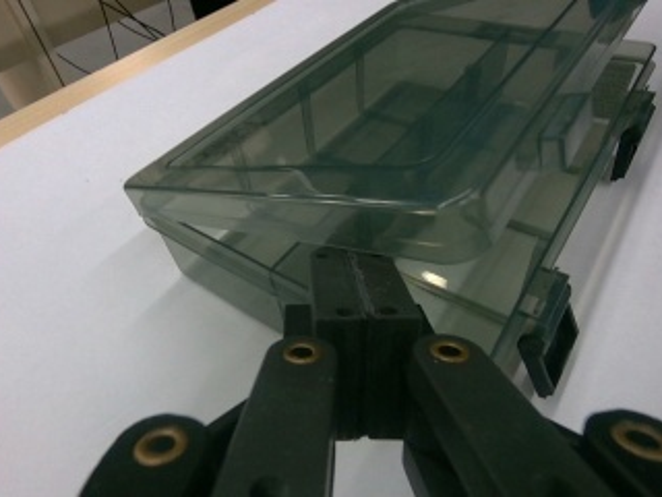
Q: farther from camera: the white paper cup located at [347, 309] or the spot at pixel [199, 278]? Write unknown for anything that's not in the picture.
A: unknown
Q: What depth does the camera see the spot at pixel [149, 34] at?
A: 192.0 cm
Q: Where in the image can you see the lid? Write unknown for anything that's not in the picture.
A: [410, 104]
